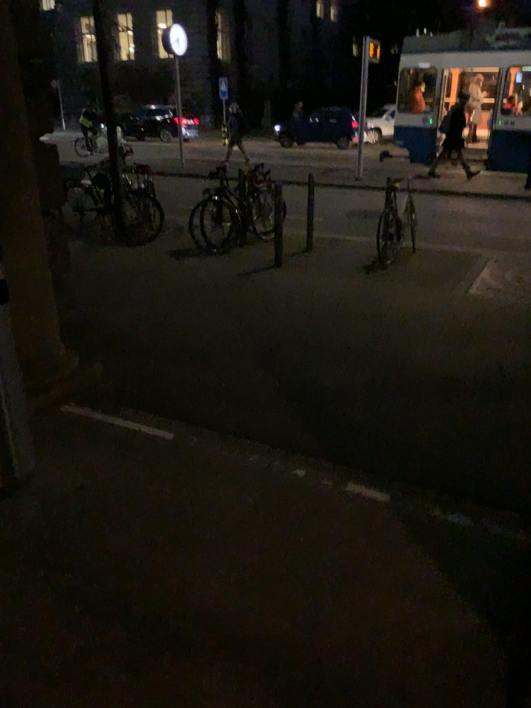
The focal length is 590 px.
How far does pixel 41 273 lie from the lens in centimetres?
300

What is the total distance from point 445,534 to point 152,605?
3.59 feet

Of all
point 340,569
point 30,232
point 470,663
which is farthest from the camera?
point 30,232

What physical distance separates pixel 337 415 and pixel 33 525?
1.77 m

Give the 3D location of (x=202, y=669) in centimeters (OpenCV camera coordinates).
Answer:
(-18, 91, 165)

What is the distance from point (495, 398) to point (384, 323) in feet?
4.69

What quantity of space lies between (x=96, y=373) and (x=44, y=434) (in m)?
0.66

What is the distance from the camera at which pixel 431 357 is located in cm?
425

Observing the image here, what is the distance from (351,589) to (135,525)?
0.84 m

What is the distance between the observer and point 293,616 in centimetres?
183

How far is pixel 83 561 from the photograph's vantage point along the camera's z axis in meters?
2.04

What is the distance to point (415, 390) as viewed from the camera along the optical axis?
12.2 ft

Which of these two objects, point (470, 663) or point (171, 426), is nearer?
point (470, 663)

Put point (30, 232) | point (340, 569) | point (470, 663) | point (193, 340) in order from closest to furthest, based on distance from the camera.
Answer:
1. point (470, 663)
2. point (340, 569)
3. point (30, 232)
4. point (193, 340)

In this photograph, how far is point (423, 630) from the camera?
5.81 ft

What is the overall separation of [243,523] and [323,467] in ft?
1.88

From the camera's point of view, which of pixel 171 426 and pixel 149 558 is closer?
pixel 149 558

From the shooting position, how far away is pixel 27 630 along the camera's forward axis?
1.77 meters

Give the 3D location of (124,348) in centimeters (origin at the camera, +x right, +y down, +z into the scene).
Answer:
(-102, 2, 428)

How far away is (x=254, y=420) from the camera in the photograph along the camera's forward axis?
3.33m

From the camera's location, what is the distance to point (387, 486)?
2.56 m

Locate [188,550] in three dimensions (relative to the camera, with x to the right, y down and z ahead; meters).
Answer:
(-0.27, 0.73, 2.10)
